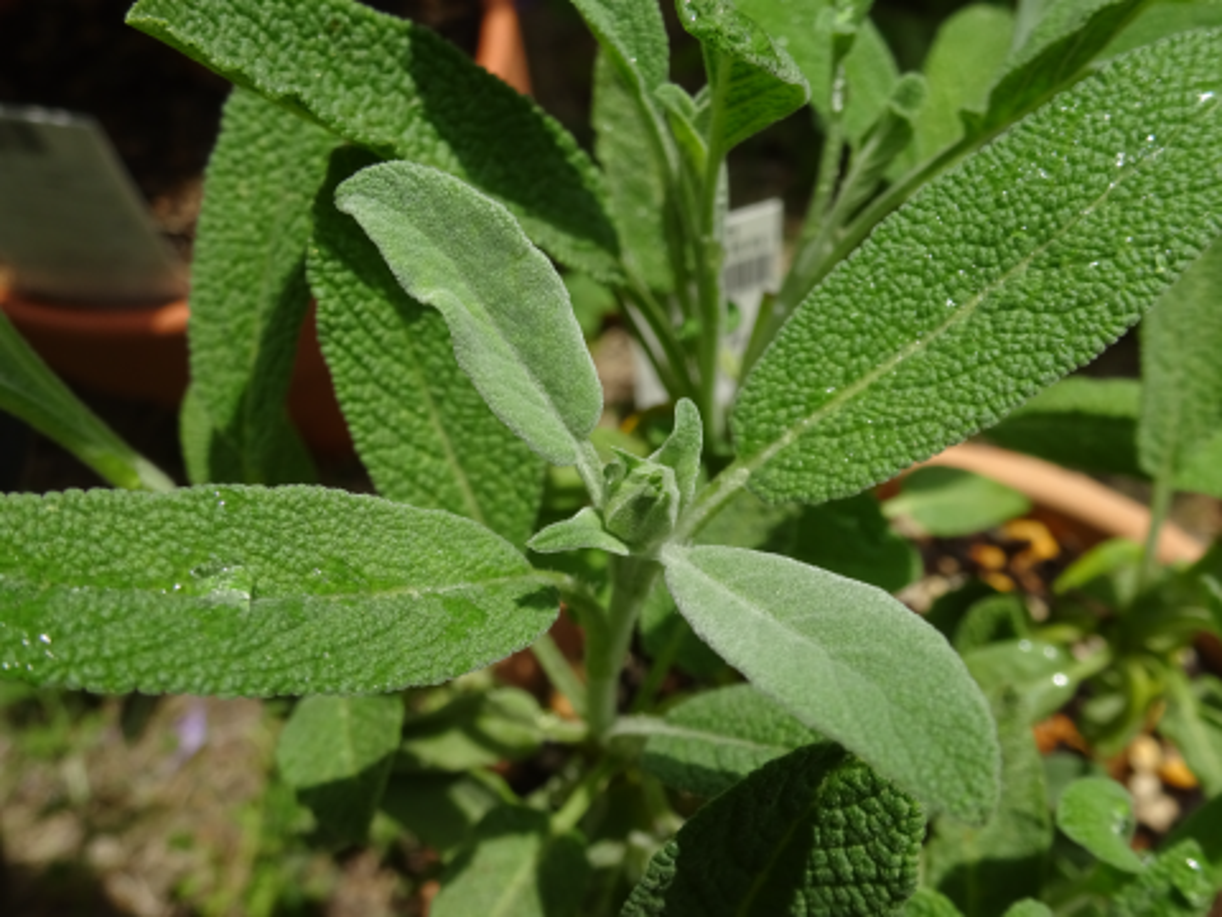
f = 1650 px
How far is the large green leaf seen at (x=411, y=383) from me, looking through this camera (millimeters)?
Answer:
202 mm.
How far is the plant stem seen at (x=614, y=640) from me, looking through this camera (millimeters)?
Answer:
201 mm.
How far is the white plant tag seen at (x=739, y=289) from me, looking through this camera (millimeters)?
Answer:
303 mm.
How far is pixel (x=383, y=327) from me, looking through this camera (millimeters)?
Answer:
197 mm.
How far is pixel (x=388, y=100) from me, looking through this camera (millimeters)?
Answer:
192 mm.
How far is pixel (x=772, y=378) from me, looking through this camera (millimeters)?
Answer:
185 mm.
